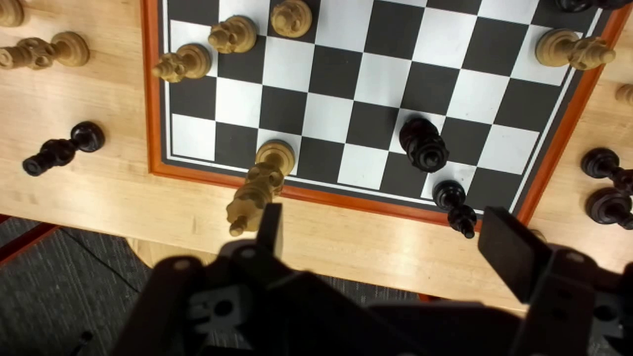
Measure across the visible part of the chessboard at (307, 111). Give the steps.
Real size ≈ 38.2 cm
Edge pixels: (147, 111), (581, 111)
Size in the image = 581 − 147 = 434 px
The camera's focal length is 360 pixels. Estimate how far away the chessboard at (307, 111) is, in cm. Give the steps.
Depth = focal length × real size ÷ size in the image = 360 × 38.2 ÷ 434 = 31.7 cm
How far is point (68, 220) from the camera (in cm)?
42.2
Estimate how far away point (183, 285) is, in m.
0.10
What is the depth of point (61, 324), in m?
1.84
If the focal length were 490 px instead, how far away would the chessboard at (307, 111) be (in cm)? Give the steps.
Depth = focal length × real size ÷ size in the image = 490 × 38.2 ÷ 434 = 43.1 cm
